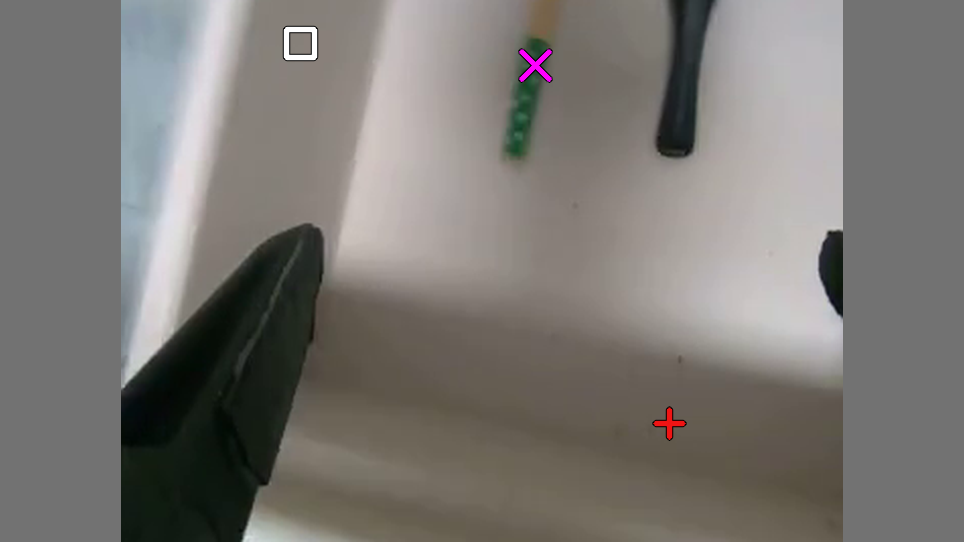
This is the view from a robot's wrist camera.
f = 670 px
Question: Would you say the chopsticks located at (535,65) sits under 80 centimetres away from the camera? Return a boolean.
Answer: True

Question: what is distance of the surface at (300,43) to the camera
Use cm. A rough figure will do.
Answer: 34

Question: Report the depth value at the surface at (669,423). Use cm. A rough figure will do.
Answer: 38

